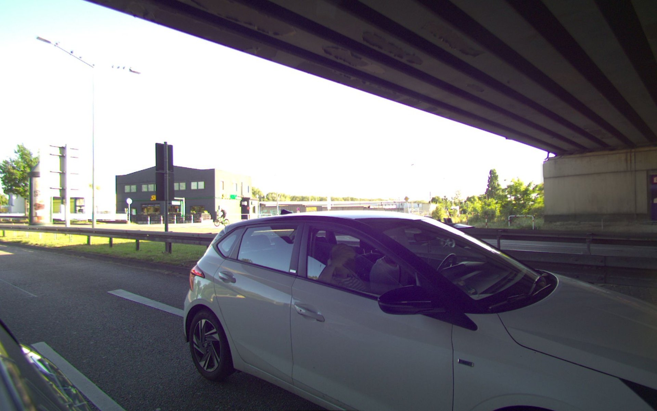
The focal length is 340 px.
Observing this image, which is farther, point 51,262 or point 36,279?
point 51,262

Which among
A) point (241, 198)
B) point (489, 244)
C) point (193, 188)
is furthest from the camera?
point (241, 198)

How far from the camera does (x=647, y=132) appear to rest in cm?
1898

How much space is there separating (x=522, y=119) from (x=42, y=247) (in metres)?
21.1

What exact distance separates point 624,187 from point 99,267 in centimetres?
2500

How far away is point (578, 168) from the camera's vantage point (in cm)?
2047

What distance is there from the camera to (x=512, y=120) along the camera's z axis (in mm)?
14034

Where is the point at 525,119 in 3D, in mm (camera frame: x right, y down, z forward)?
(9215, -3745, 15535)

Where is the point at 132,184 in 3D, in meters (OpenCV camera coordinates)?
(-29.07, -2.97, 52.14)

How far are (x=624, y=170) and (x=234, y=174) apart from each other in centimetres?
4554

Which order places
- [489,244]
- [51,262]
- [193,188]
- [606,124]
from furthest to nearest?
1. [193,188]
2. [606,124]
3. [51,262]
4. [489,244]

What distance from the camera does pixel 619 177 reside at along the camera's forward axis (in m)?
19.2

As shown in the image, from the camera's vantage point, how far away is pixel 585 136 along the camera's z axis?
56.2 feet

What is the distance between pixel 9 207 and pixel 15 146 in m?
30.3

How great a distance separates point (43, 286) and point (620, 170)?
2577 cm

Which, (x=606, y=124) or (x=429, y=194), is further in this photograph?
(x=429, y=194)

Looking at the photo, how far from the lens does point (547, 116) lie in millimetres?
13579

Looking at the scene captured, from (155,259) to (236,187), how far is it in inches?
1782

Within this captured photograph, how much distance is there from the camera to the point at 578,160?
20.4m

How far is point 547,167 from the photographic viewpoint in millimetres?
21584

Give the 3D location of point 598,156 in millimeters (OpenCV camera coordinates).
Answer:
(15970, -2701, 19846)

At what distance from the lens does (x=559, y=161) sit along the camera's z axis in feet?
69.2
